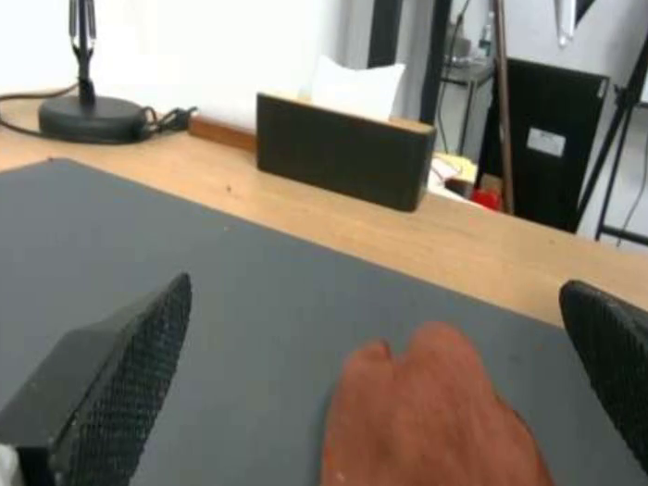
| closer to viewer the surface at 325,119 vs the surface at 222,214 | The surface at 222,214. |
| the surface at 158,230 vs the surface at 11,6 closest | The surface at 158,230. |
